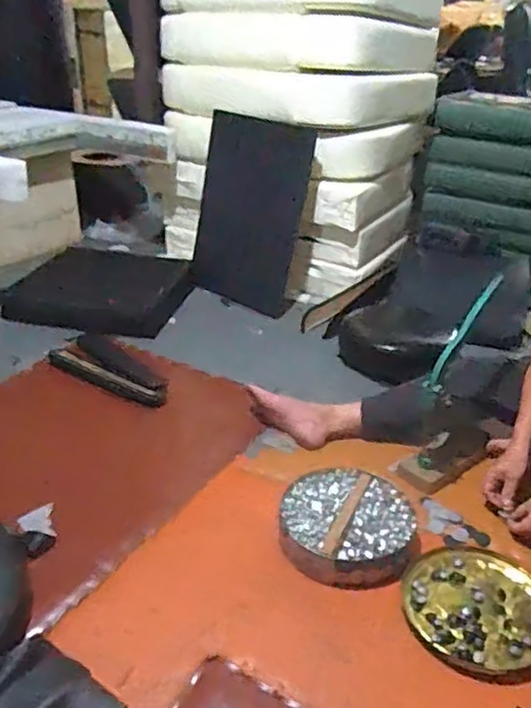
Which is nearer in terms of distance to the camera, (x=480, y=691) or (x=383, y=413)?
(x=480, y=691)

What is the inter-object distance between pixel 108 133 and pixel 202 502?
1420 mm

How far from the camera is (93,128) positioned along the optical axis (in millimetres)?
2119

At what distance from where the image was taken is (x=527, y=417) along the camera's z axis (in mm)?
1271

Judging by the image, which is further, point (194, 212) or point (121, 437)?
point (194, 212)

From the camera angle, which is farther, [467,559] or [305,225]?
[305,225]

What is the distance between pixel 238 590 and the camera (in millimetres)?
1014

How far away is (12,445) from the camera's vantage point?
1405 millimetres

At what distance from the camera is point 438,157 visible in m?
2.26

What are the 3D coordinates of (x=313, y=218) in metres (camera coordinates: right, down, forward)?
(0.147, -0.412, 1.953)

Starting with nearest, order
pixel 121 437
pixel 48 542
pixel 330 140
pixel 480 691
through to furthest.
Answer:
1. pixel 480 691
2. pixel 48 542
3. pixel 121 437
4. pixel 330 140

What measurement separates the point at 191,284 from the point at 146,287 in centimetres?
13.7

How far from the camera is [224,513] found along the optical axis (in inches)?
43.55

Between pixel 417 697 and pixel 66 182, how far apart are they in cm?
200.6

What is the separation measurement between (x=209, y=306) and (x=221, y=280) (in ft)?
0.31

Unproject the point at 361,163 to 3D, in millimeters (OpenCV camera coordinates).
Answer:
(294, -579, 1946)

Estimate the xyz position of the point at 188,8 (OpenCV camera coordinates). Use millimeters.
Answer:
(-222, -998, 1891)

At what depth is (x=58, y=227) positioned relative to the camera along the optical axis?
7.807 feet

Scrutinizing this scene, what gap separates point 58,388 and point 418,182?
1.49 m

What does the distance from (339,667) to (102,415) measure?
0.82 metres

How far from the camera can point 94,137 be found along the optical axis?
7.082ft

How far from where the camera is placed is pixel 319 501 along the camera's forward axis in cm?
119.4

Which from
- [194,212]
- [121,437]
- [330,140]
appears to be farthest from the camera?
[194,212]
